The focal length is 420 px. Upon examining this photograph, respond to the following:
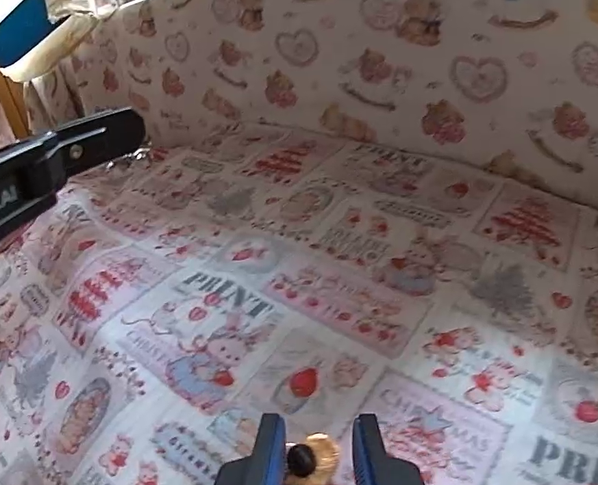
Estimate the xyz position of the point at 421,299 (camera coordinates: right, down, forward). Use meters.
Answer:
(0.054, 0.024, 0.177)

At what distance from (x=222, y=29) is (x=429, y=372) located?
0.992ft

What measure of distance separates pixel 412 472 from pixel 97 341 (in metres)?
0.156

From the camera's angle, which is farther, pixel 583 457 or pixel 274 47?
pixel 274 47

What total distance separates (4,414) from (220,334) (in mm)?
125

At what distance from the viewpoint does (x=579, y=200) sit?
225 millimetres

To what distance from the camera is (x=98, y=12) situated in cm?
37.1

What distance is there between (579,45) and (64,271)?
32.5 cm

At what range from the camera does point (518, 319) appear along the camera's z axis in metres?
0.158

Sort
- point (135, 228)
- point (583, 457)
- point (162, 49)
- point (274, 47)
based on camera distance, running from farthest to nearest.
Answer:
point (162, 49) → point (274, 47) → point (135, 228) → point (583, 457)

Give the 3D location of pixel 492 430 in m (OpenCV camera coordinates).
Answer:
(0.067, 0.063, 0.123)

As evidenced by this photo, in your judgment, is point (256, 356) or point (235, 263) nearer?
point (256, 356)

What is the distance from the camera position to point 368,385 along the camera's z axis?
5.76 inches

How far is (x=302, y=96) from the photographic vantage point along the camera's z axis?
313 millimetres

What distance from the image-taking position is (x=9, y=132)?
321 millimetres

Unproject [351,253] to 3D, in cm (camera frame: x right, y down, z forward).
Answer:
(2.6, 0.5, 20.7)

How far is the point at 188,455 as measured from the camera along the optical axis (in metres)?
0.132

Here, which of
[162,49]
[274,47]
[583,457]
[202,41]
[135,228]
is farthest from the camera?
[162,49]

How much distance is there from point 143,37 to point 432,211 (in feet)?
1.076

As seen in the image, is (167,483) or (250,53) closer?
(167,483)

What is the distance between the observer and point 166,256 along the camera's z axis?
0.228m

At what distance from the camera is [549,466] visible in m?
0.107

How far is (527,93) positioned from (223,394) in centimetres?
22.8
